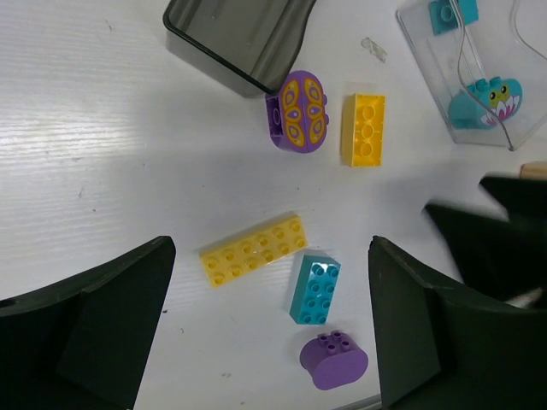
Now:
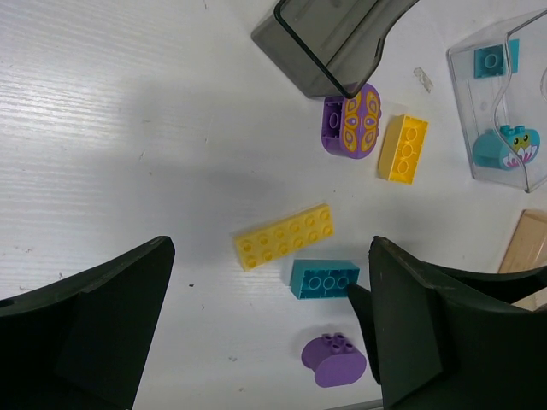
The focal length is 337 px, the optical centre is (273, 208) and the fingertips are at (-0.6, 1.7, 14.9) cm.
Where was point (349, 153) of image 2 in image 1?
[297, 148]
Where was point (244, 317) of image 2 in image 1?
[228, 332]
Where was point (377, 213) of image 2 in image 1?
[351, 204]
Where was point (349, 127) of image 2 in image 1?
[292, 121]
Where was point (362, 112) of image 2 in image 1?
[304, 102]
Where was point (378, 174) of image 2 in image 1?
[342, 161]
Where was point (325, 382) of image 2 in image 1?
[324, 384]
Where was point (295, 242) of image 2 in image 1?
[264, 256]
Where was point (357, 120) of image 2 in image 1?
[299, 111]
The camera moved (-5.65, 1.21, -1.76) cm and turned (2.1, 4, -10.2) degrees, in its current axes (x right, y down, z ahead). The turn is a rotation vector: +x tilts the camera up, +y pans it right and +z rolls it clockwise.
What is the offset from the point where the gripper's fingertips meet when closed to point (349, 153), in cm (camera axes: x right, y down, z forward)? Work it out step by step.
In image 1: (297, 148)
Lens distortion: small
Corrected for the turn = (297, 148) rotated by (-2.1, -4, 10.2) degrees = (283, 164)
Disparity in x = 283 - 349 = -66 px
Pixels from centre = 283 - 273 = 10 px
Depth = (focal length * move right - pixels from centre * move ahead) / disparity = (337 * (-5.65) - 10 * (-1.76)) / (-66) = (-1904.05 - (-17.6)) / (-66) = -1886.45 / (-66) = 28.6 cm
Right of the camera = (x - centre x) * depth / focal length = (349 - 273) * 28.6 / 337 = 6.4 cm
Down from the camera = (y - centre y) * depth / focal length = (153 - 208) * 28.6 / 337 = -4.7 cm
From the fingertips = (right, down, depth) - fingertips = (6.4, -4.7, 28.6) - (-0.6, 1.7, 14.9) = (7.0, -6.4, 13.7) cm
Would the fingertips close on that exact spot? no
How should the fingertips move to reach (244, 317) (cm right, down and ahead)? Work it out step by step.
In image 1: (228, 332)
Lens distortion: small
Corrected for the turn = (228, 332) rotated by (-2.1, -4, 10.2) degrees = (180, 336)
Disparity in x = 180 - 244 = -64 px
Pixels from centre = 180 - 273 = -93 px
Depth = (focal length * move right - pixels from centre * move ahead) / disparity = (337 * (-5.65) - (-93) * (-1.76)) / (-64) = (-1904.05 - 163.68) / (-64) = -2067.73 / (-64) = 32.3 cm
Right of the camera = (x - centre x) * depth / focal length = (244 - 273) * 32.3 / 337 = -2.8 cm
Down from the camera = (y - centre y) * depth / focal length = (317 - 208) * 32.3 / 337 = 10.4 cm
From the fingertips = (right, down, depth) - fingertips = (-2.8, 10.4, 32.3) - (-0.6, 1.7, 14.9) = (-2.2, 8.7, 17.4) cm
Would the fingertips close on that exact spot? no
